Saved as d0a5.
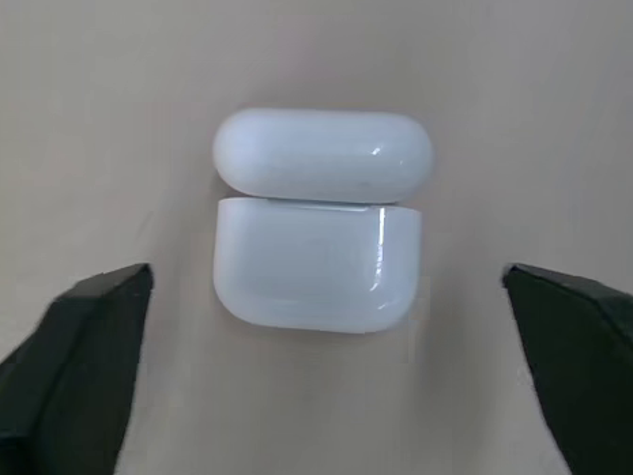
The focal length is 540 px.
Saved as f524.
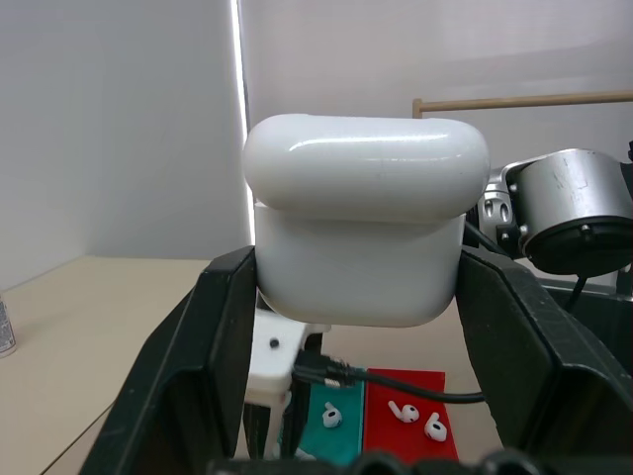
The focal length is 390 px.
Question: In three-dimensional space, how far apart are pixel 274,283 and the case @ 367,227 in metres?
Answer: 0.026 m

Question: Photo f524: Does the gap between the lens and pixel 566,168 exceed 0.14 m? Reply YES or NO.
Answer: YES

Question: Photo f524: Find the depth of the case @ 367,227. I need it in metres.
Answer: 0.089 m

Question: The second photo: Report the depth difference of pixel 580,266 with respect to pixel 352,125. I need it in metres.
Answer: 0.146 m

